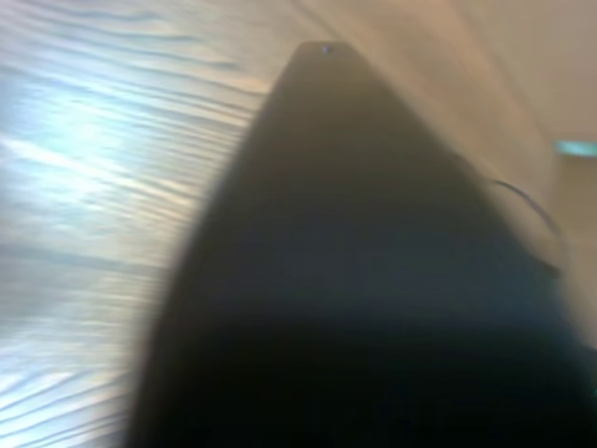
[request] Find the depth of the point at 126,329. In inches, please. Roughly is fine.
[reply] The point at 126,329 sits about 13 in away.
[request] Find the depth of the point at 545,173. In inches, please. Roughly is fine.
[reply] The point at 545,173 sits about 38 in away.
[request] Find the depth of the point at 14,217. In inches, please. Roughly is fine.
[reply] The point at 14,217 sits about 10 in away.
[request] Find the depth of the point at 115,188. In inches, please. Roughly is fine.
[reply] The point at 115,188 sits about 12 in away.
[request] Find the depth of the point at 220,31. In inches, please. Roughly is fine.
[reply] The point at 220,31 sits about 14 in away.
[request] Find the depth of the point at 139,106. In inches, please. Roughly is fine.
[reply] The point at 139,106 sits about 12 in away.
